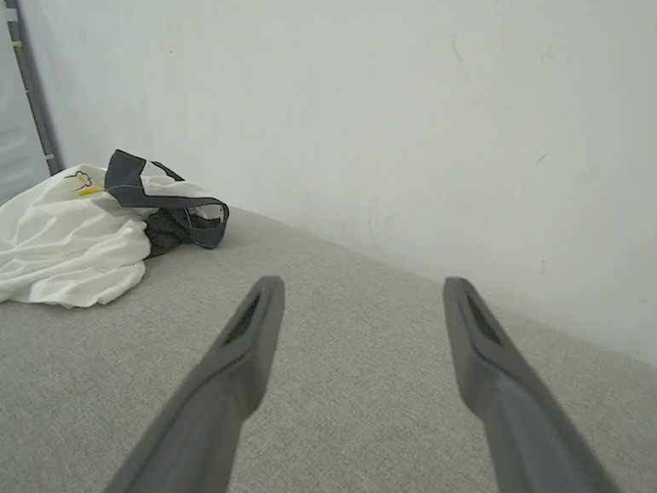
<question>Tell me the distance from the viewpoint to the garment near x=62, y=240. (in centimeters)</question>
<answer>42.1 cm.</answer>
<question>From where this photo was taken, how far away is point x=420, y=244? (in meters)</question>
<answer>0.588 m.</answer>
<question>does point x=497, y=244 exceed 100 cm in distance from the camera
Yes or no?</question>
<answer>No.</answer>
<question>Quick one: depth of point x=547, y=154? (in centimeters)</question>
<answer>41.9 cm.</answer>
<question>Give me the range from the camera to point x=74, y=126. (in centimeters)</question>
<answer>143.7 cm.</answer>
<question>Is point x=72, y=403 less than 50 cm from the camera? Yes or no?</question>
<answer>Yes.</answer>
